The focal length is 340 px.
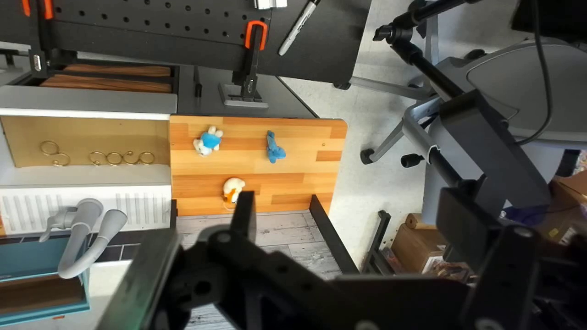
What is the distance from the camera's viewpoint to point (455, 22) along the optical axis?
52.47 inches

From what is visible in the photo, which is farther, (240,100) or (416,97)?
(416,97)

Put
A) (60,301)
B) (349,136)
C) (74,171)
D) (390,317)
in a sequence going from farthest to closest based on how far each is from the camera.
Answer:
(349,136) > (74,171) > (60,301) > (390,317)

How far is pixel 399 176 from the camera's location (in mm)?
1614

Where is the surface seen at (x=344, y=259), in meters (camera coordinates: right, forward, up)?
(0.102, 0.677, -0.188)

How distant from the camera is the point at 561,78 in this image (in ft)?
2.56

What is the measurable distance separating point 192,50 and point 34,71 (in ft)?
0.87

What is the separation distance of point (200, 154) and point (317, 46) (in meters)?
0.34

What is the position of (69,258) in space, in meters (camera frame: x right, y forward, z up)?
(-0.387, 0.582, -0.160)

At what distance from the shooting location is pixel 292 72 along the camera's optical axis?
2.328 ft

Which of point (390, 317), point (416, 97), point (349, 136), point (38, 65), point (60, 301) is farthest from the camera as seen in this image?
point (349, 136)

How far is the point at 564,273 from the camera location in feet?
0.36

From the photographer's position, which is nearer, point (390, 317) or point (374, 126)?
point (390, 317)

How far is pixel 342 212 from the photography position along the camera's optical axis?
1653mm

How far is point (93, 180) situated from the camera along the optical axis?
0.73 metres

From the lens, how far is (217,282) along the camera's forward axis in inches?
4.41

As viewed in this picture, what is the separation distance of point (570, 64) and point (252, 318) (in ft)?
3.31

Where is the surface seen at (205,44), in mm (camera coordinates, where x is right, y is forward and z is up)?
(-167, 639, 231)

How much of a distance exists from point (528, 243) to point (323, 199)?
771mm

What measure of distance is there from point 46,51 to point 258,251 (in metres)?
0.66

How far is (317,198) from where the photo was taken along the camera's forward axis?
84.2 centimetres

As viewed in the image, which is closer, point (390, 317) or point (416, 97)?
point (390, 317)

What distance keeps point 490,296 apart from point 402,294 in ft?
0.07
